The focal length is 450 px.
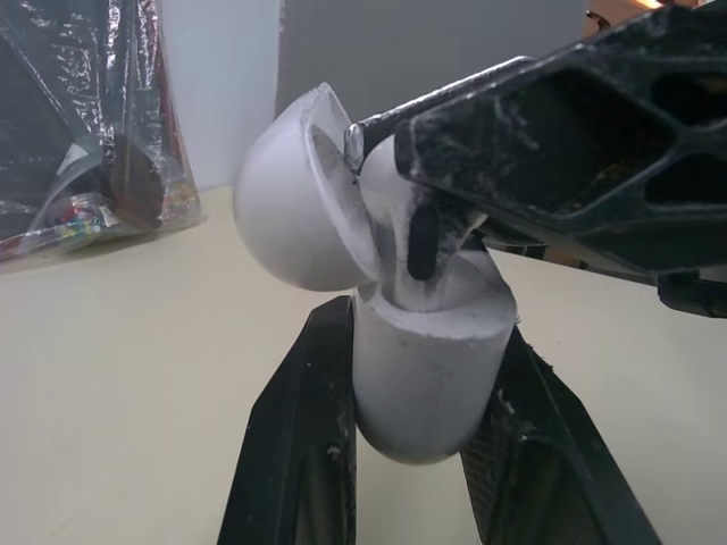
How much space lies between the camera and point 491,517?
64 millimetres

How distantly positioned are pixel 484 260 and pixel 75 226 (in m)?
0.448

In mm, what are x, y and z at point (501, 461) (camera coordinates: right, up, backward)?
(18, -25, -60)

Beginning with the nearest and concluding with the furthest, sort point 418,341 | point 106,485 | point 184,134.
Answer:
point 418,341 → point 106,485 → point 184,134

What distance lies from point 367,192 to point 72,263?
0.455 meters

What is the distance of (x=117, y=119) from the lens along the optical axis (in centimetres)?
44.4

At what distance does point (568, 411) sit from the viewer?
0.060 m

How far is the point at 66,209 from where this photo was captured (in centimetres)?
40.8

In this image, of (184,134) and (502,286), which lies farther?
(184,134)

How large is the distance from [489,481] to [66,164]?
18.56 inches

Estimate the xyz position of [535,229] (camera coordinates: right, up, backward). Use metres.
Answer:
(0.021, 0.005, -0.056)

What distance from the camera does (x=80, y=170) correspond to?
41.5 cm

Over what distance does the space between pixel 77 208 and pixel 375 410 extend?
44.6cm

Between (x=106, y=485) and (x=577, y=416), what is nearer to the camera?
(x=577, y=416)

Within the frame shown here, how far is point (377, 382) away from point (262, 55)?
79.7 centimetres

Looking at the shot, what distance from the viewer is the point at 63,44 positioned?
402 mm

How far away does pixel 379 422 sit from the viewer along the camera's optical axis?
64mm

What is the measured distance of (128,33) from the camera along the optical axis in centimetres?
45.3

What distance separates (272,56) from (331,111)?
0.791 m

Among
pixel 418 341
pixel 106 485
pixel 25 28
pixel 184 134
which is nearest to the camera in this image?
pixel 418 341

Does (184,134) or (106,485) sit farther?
(184,134)

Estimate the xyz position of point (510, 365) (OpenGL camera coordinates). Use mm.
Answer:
(21, -14, -66)

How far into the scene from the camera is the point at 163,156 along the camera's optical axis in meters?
0.498
